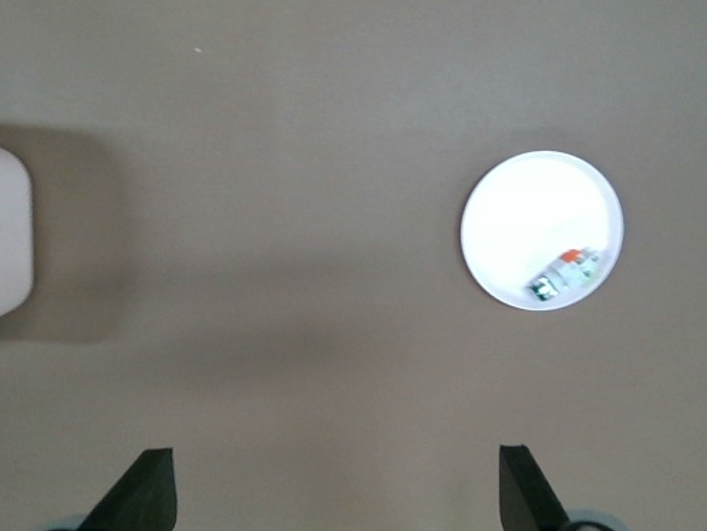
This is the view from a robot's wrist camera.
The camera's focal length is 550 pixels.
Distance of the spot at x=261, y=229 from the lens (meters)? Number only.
0.654
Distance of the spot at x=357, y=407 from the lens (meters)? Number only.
0.689
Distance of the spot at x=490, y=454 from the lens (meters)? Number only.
0.693
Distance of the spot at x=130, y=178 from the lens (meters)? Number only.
0.649
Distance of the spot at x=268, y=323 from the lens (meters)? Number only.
0.674
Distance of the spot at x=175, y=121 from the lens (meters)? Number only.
0.635
